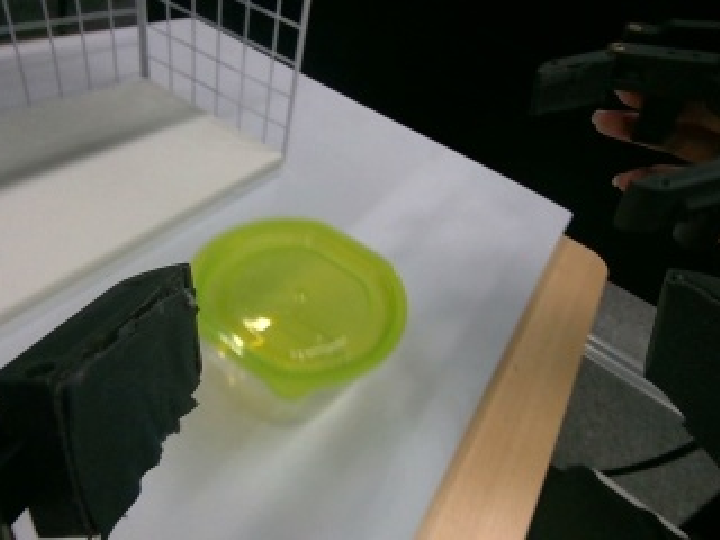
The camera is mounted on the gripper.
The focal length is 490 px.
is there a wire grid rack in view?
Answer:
Yes, there's a wire grid rack at the upper left.
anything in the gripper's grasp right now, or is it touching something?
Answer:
It doesn't appear to be holding anything; the jaws are open.
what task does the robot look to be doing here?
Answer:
Probably reaching for a lidded container
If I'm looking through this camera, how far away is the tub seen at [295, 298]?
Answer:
Maybe 23.9 cm.
